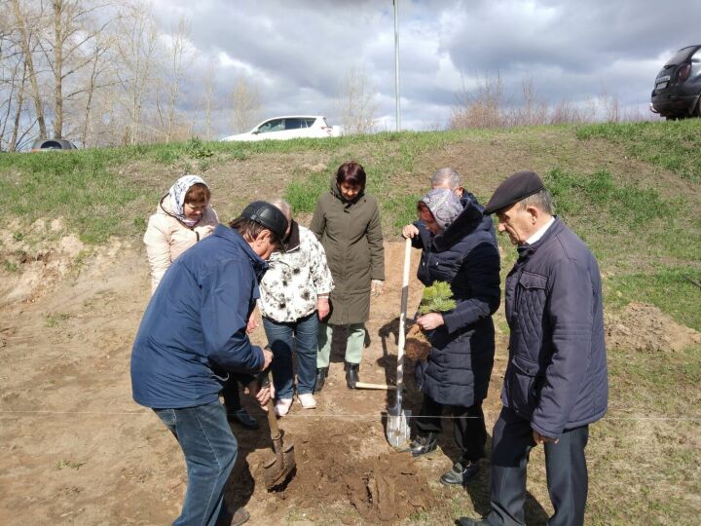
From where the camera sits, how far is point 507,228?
2.17m

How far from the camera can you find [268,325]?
3893mm

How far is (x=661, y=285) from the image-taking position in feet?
21.4

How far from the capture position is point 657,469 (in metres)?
3.24

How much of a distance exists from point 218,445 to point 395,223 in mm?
6461

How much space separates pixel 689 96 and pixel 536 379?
10.7m

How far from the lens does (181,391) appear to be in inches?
84.7

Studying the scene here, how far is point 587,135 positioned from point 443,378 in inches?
359

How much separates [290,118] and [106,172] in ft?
20.7

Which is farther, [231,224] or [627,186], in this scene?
[627,186]

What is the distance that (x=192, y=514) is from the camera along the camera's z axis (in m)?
2.30

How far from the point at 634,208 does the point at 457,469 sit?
712 centimetres

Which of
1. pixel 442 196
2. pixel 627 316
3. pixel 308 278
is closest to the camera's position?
pixel 442 196

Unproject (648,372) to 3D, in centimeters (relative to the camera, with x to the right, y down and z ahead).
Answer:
(289, 106, 468)

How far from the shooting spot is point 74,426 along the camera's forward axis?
3.98 meters

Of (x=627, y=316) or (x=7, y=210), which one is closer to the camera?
(x=627, y=316)

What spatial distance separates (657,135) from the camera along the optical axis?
32.0 ft

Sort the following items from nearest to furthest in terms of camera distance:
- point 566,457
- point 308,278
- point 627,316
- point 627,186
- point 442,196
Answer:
point 566,457 → point 442,196 → point 308,278 → point 627,316 → point 627,186

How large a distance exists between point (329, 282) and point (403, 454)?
147 centimetres

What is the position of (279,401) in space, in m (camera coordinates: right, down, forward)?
(-0.59, 1.17, 4.06)

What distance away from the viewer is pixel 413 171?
31.7ft

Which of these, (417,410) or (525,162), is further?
(525,162)

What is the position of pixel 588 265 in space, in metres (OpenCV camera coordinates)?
(0.98, 0.01, 1.99)
